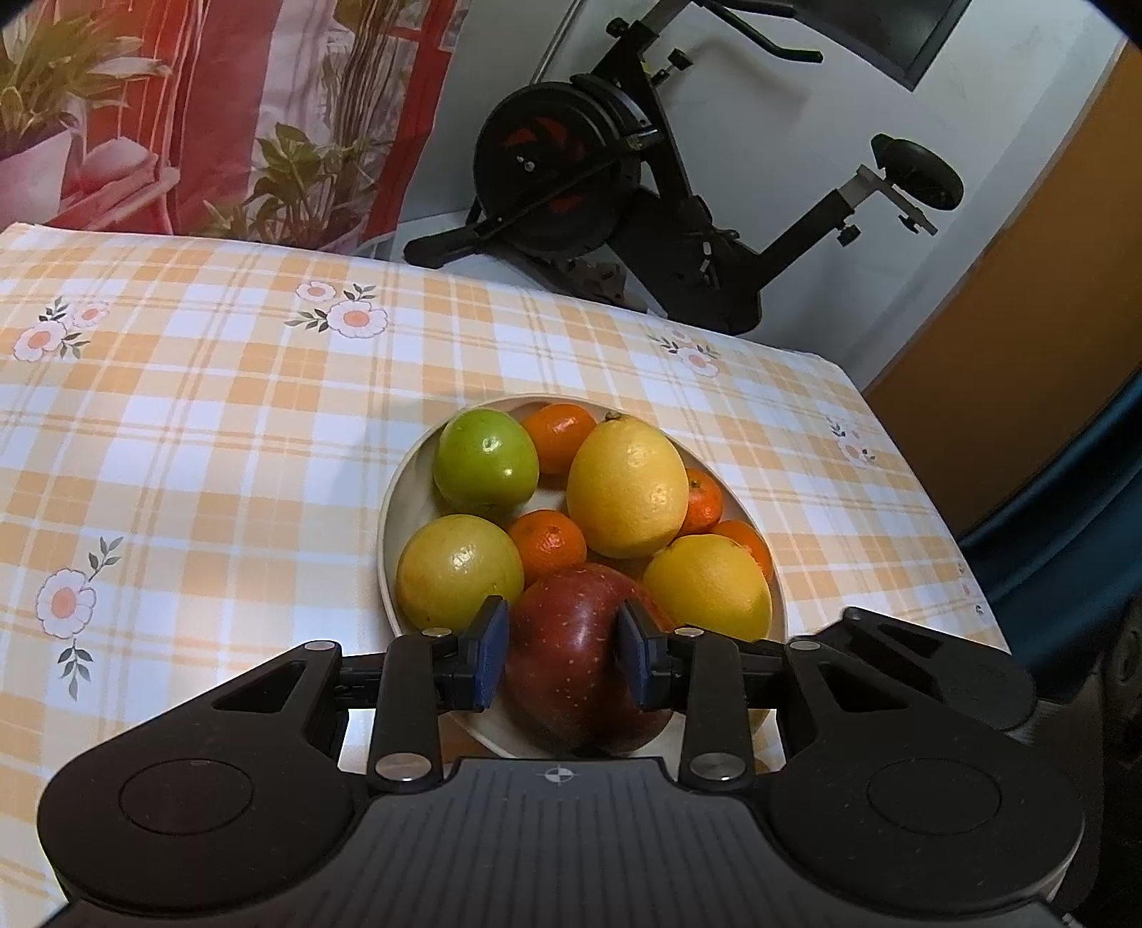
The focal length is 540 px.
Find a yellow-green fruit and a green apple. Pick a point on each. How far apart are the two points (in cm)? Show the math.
Yellow-green fruit: at (457, 562), depth ≈ 17.5 cm
Green apple: at (485, 465), depth ≈ 21.2 cm
Gap in the image plane ≈ 3.4 cm
Depth gap = 21.2 - 17.5 = 3.7 cm
Straight-line distance = sqrt(gap in the image plane^2 + depth gap^2) = sqrt(3.4^2 + 3.7^2) = 5.0 cm
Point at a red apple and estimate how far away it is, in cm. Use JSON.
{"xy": [561, 672], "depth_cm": 14.1}
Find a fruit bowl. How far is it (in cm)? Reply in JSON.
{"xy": [410, 504], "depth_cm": 21.4}
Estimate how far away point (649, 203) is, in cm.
106.7
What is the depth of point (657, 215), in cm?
106.5
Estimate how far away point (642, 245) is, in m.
1.137
